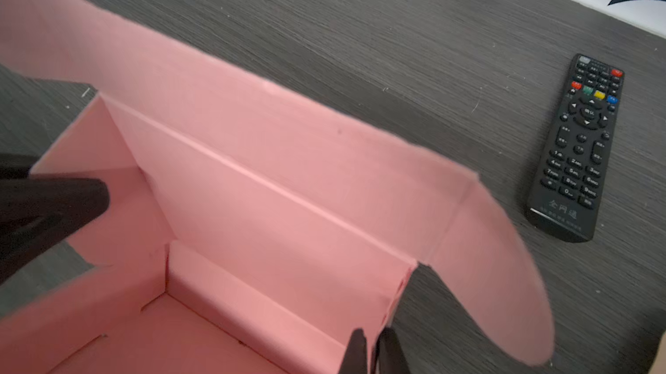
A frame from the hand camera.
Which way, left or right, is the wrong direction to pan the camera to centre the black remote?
left
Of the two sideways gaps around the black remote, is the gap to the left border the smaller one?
no
